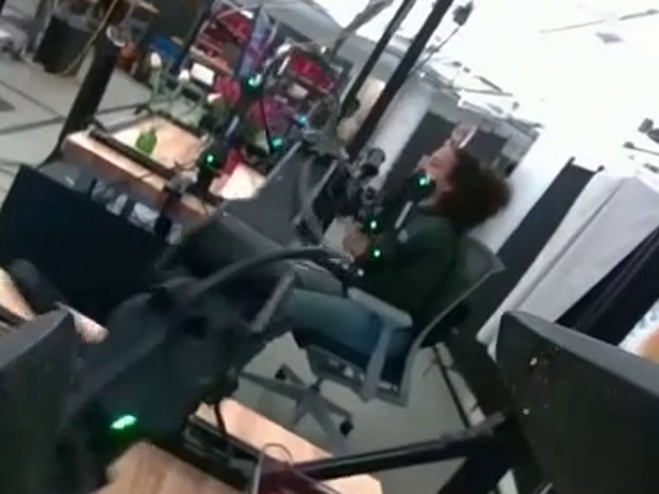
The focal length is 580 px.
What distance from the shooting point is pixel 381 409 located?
10.420ft

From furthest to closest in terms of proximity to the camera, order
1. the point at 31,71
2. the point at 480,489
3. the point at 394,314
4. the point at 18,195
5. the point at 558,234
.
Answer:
the point at 31,71, the point at 558,234, the point at 394,314, the point at 18,195, the point at 480,489

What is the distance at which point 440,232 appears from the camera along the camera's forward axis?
87.15 inches

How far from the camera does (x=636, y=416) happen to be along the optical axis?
0.081m

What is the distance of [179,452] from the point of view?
0.718 m

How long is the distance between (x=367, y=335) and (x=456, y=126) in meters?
3.419

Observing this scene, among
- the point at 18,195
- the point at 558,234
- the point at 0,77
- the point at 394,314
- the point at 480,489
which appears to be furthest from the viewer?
the point at 0,77

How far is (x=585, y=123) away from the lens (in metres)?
4.980

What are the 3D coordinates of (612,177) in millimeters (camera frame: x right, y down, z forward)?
(1690, -421, 3766)

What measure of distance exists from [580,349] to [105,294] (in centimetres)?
177.2

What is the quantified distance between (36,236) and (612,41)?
15.411 ft

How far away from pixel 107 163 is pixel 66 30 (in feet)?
13.675

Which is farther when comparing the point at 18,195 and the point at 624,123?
the point at 624,123

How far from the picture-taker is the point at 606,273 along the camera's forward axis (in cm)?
354.3

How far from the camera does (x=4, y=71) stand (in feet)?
15.646

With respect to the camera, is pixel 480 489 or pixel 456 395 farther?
pixel 456 395

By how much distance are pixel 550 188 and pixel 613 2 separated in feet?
5.104

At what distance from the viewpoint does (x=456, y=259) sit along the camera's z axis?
2316mm

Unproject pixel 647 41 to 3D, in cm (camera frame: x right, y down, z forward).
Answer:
(236.1, -155.0, 468.9)

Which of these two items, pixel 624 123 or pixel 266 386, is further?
pixel 624 123

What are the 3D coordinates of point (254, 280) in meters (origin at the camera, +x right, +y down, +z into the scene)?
(-0.048, 0.021, 0.360)

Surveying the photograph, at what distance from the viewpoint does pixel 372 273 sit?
212.8 centimetres

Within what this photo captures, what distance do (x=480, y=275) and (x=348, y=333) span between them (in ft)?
1.851
